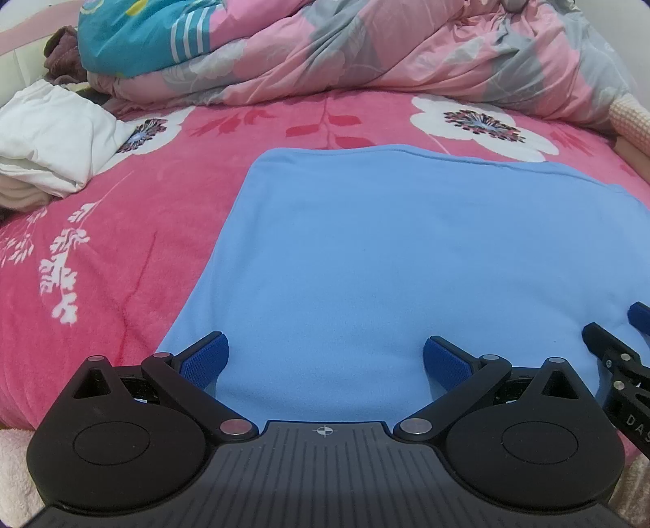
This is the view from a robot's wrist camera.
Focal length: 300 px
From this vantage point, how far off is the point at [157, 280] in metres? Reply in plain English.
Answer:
0.186 m from the camera.
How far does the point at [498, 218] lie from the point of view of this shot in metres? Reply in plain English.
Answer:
Roughly 0.211 m from the viewpoint.
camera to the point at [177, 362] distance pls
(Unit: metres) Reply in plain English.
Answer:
Estimated at 0.095 m.
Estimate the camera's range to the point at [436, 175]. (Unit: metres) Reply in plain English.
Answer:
It's about 0.256 m away.
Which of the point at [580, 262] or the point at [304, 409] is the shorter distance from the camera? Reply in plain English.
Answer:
The closer one is the point at [304, 409].
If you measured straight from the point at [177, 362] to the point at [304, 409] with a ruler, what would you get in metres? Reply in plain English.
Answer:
Roughly 0.059 m in a straight line.
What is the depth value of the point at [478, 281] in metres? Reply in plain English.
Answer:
0.170 m or so.
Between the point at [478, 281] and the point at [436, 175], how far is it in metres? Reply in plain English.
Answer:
roughly 0.126 m
